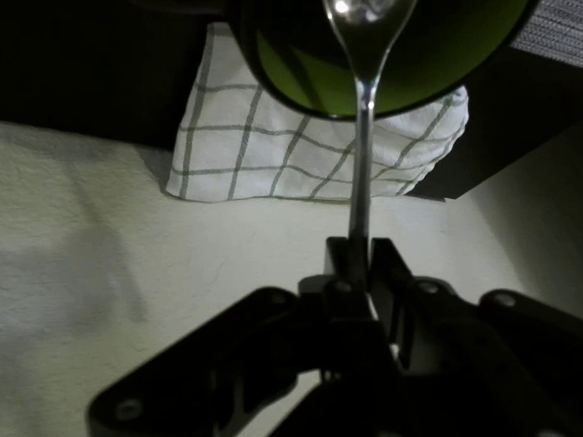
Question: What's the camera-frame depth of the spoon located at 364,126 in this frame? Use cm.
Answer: The distance between the lens and the spoon located at 364,126 is 16.3 cm.

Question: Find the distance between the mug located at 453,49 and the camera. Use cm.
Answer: In this image, the depth of the mug located at 453,49 is roughly 15.8 cm.

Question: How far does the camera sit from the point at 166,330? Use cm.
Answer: The camera is separated from the point at 166,330 by 28.9 cm.

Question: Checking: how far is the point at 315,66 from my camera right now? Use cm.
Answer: Measured from the camera, the point at 315,66 is 15.8 cm away.

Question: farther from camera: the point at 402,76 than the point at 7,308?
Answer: no

